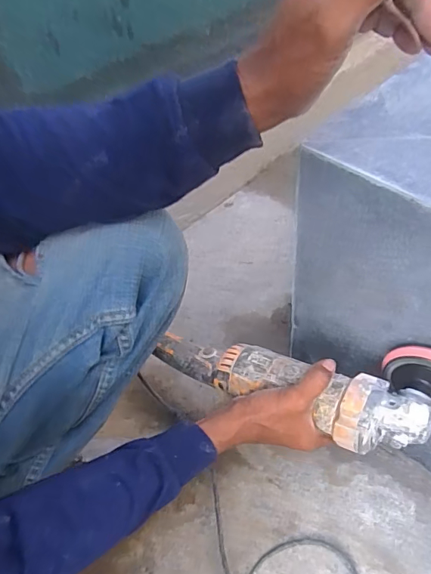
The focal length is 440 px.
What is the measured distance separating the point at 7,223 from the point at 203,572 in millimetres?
457

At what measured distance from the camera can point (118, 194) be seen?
0.360 metres

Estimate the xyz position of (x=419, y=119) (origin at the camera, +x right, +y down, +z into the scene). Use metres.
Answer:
(0.204, -0.161, 0.454)

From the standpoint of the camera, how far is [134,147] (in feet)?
1.142

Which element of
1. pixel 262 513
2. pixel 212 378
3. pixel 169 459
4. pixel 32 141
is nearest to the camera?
pixel 32 141

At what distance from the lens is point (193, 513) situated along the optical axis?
0.580 m

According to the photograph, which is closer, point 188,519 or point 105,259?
point 105,259

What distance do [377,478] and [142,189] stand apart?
1.629 ft

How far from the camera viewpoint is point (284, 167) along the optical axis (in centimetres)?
112.8

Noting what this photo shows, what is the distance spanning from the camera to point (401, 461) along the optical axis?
59.0 centimetres

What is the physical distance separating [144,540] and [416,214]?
1.696 ft

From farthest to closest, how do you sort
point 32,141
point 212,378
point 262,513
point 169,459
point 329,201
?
point 262,513 > point 212,378 > point 329,201 > point 169,459 > point 32,141

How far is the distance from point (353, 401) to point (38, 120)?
343 mm

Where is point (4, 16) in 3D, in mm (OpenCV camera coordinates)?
(-250, -321, 691)

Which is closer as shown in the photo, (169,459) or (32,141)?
(32,141)

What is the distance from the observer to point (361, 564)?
50.2 cm

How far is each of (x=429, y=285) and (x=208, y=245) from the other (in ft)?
1.952

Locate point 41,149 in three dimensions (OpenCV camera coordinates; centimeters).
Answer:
(-11.3, -8.7, 35.5)

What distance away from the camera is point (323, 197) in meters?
0.447

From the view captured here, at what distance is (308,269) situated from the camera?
0.524m

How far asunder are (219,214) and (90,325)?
26.55 inches

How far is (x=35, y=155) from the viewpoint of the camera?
0.354 metres
